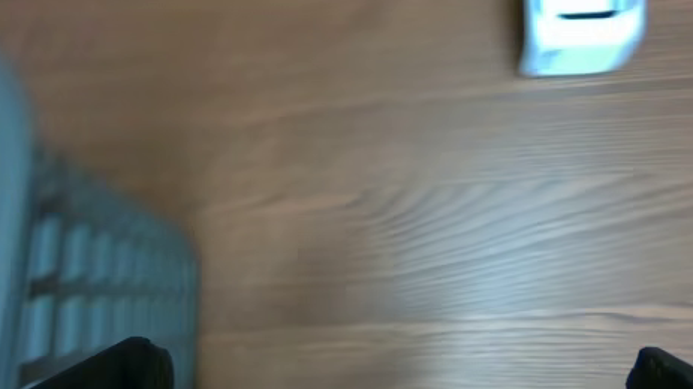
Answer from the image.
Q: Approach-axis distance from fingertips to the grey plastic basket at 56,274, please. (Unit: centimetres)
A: 10.9
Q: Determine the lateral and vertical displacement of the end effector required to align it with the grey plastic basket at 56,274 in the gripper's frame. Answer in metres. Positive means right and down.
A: -0.153, 0.055
